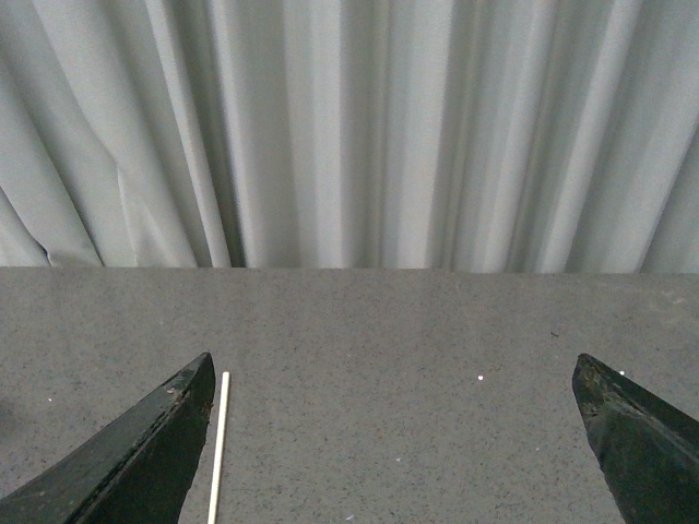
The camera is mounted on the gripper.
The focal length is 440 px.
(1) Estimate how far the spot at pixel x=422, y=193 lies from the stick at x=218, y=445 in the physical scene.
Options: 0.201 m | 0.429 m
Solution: 0.429 m
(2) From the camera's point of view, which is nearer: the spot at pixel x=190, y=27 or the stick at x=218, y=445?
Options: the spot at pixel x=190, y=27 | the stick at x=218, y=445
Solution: the stick at x=218, y=445
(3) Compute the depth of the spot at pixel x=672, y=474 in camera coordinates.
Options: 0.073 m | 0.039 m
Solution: 0.073 m
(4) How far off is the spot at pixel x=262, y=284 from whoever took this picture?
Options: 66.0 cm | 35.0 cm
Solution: 66.0 cm
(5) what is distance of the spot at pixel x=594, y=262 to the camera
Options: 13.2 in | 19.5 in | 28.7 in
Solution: 28.7 in
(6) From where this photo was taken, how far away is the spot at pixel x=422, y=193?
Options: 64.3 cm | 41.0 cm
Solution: 64.3 cm
